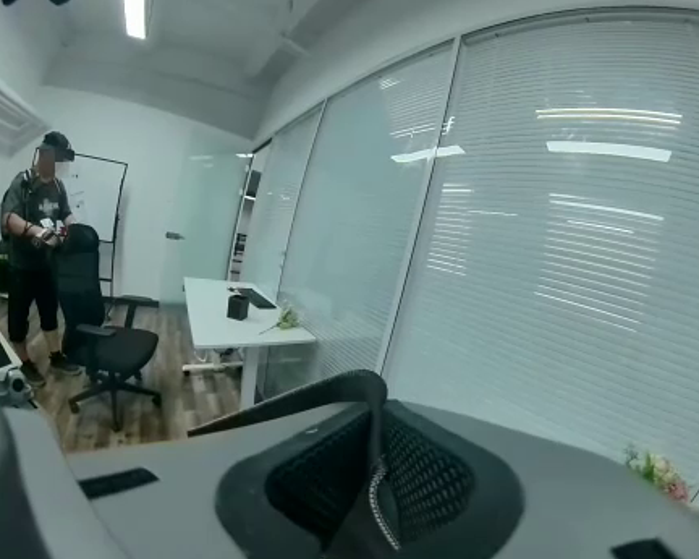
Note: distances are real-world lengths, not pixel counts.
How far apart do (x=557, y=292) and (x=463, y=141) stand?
24.72 inches

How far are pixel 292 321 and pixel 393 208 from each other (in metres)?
0.846

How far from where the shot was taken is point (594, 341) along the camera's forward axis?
41.9 cm

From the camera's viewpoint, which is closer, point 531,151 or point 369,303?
point 531,151

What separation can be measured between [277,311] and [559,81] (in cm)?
184.7

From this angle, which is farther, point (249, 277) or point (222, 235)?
point (222, 235)

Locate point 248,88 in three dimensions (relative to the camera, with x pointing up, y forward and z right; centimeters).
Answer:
(303.4, 327.4, -170.0)

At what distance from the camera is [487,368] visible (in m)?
0.638

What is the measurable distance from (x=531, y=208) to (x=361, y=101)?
1276mm

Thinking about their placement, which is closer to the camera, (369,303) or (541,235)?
(541,235)

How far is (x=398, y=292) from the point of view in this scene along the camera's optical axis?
92.9 cm

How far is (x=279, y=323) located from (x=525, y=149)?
139.6cm

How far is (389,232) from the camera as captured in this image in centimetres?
102.1

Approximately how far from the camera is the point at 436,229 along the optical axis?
0.841m

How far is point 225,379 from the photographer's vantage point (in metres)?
2.036

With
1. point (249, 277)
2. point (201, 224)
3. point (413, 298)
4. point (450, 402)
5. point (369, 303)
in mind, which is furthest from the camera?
point (201, 224)

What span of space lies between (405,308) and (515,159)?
0.652 meters

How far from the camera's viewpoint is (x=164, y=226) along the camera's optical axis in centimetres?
299.5

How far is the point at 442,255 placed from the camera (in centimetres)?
81.1

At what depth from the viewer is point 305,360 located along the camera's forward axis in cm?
144.6

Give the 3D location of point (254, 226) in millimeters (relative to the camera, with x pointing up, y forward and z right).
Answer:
(576, 2594, -1034)

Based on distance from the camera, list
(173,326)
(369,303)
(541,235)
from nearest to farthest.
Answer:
(541,235), (369,303), (173,326)

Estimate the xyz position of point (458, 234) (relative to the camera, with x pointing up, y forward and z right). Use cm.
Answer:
(15.6, 76.9, 36.7)
